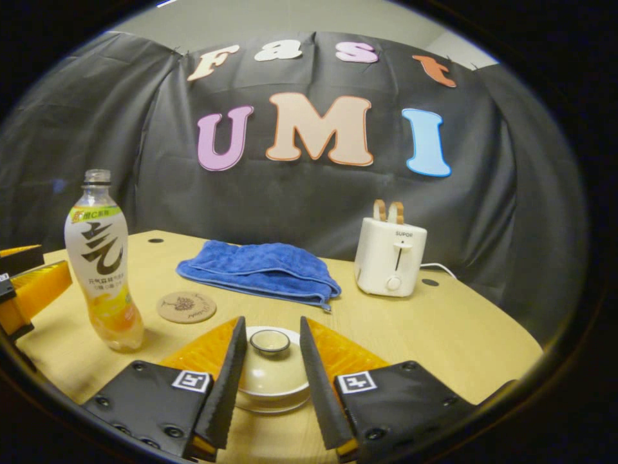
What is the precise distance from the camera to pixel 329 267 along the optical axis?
1.931ft

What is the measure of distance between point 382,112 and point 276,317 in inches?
31.58

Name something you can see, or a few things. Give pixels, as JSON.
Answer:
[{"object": "table", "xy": [447, 335]}]

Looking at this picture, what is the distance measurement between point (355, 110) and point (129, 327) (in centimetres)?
87.7

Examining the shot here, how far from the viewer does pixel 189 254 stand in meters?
0.515

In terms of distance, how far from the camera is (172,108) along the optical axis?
0.715 m

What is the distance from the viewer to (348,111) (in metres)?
0.634

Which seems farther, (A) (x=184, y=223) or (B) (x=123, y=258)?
(A) (x=184, y=223)

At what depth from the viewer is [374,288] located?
40.3 cm

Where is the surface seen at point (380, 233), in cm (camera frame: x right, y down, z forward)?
(14.5, 0.3, 39.7)

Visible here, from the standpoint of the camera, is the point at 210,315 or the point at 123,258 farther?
the point at 210,315

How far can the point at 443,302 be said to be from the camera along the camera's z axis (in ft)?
1.239

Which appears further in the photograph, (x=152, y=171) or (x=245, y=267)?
(x=152, y=171)

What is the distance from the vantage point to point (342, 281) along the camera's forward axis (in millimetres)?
478

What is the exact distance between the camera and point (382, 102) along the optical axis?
606 millimetres

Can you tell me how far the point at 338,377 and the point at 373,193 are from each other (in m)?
0.675

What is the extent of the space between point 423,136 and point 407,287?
1.954 feet

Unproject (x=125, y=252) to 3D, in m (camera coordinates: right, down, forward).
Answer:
(-0.165, 0.021, 0.130)
